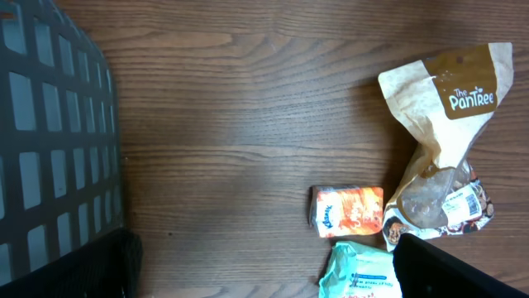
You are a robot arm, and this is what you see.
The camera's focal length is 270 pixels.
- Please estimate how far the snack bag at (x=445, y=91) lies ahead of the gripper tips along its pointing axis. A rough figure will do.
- 0.18 metres ahead.
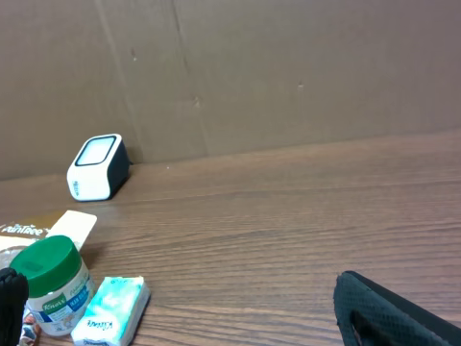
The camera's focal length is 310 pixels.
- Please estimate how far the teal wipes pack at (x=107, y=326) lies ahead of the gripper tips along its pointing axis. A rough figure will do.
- 0.13 metres ahead.
